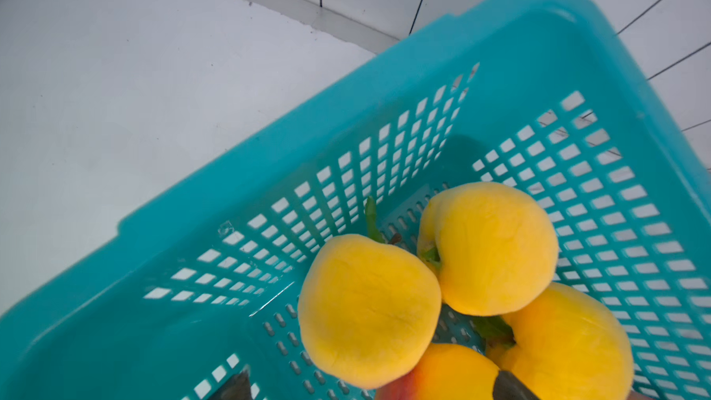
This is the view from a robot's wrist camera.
Question: Left/right offset of the teal basket at (512, 96) with respect to the end effector in centimeters?
Answer: right 7.9

Question: how far up or down should you move the gripper, in its own frame, to line up on the wrinkled orange-yellow toy peach at (370, 291) in centimeters?
Answer: up 1.4

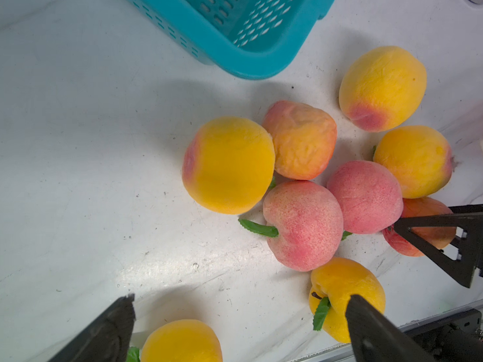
Question: Left/right offset of the teal basket at (231, 19) with respect to the end effector in centimeters?
Answer: left 0.3

Question: how far up or down should you move the gripper, in its own frame, to line up on the teal basket at (231, 19) in centimeters?
Answer: up 12.1

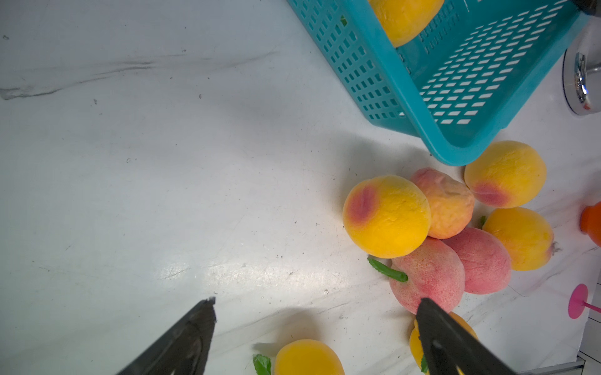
Question: Left/right offset of the teal basket at (445, 89) with respect to the end effector in centimeters?
Answer: right 13.6

Question: how far up or down should you move the gripper, in its own frame, to line up on the teal basket at (445, 89) in centimeters?
Answer: up 7.6

